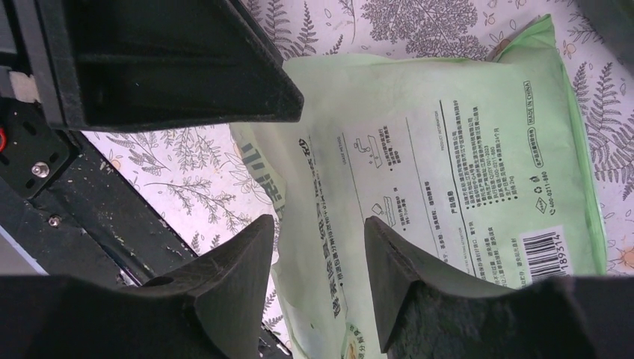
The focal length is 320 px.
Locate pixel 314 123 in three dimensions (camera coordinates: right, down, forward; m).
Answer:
(-0.004, -0.041, 0.225)

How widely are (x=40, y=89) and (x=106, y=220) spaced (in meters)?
0.26

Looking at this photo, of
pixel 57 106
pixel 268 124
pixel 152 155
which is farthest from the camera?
pixel 152 155

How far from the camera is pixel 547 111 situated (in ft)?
0.74

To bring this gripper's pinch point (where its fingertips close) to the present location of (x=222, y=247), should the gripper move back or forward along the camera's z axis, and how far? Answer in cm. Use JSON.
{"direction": "back", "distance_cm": 4.6}

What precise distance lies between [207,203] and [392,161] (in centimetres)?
17.2

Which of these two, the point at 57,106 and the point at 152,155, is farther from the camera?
the point at 152,155

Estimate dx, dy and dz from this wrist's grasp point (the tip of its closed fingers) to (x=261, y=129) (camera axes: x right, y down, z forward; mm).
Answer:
(-32, -48, 33)

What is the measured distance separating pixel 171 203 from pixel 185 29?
22.9 cm

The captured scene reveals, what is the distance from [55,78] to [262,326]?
0.27 meters

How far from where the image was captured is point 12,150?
299 millimetres

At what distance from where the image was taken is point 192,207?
299 mm

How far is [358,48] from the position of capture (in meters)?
0.28

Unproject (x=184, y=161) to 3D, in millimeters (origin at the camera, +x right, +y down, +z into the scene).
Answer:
(-125, -20, 296)

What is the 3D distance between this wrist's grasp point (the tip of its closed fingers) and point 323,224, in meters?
0.07

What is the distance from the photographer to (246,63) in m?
0.12

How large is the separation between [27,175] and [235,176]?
19.8 cm

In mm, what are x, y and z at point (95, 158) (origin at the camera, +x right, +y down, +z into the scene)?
(-212, -24, 302)

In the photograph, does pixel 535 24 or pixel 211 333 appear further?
pixel 535 24

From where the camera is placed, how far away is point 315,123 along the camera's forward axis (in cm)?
22.5

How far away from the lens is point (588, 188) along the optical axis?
23.4 cm

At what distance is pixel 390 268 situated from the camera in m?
0.09

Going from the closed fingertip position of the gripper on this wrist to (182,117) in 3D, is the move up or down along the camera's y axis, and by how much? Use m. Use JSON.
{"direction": "up", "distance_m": 0.042}

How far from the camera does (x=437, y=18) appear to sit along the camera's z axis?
0.27 meters

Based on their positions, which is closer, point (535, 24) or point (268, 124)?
point (268, 124)

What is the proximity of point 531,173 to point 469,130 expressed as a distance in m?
0.06

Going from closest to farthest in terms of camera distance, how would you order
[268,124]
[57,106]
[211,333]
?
1. [211,333]
2. [57,106]
3. [268,124]
